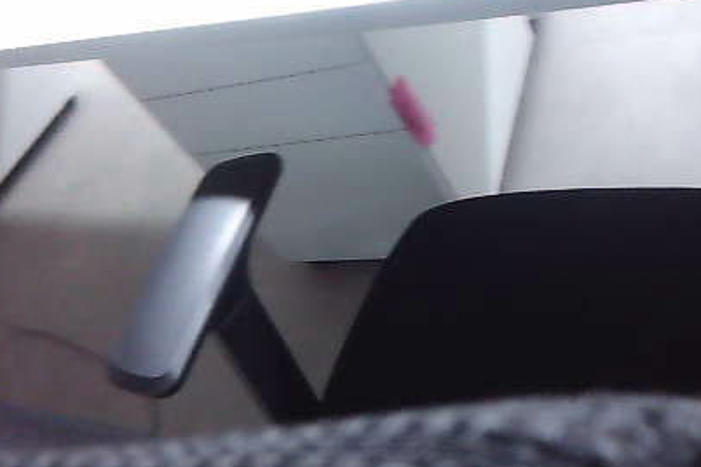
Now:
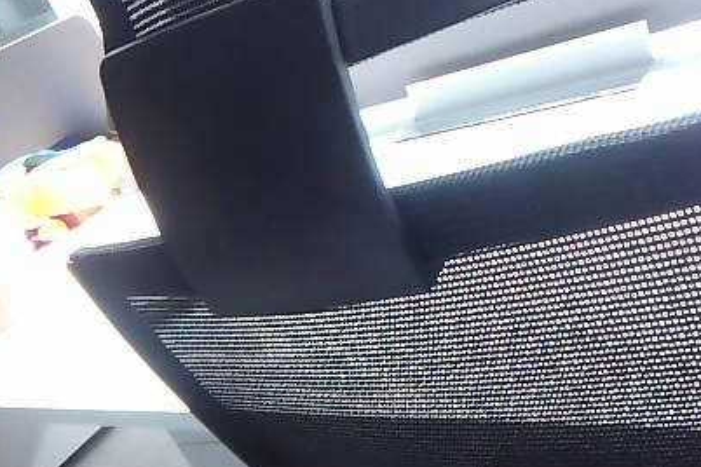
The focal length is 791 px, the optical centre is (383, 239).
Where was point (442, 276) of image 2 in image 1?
out of view
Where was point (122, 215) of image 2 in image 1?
out of view
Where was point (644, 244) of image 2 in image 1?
out of view
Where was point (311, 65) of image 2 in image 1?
out of view
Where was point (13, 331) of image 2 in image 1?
out of view
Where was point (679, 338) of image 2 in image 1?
out of view
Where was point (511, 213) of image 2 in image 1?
out of view
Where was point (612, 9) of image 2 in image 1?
out of view
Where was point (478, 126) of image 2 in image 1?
out of view
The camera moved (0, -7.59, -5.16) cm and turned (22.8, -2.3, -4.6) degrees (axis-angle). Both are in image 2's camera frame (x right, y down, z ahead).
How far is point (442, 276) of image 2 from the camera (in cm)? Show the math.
Match in image 1: out of view, so can't triangulate
Depth by eye ~ 37.3 cm
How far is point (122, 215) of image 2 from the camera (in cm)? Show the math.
Match in image 1: out of view, so can't triangulate
Depth by eye ~ 142.7 cm
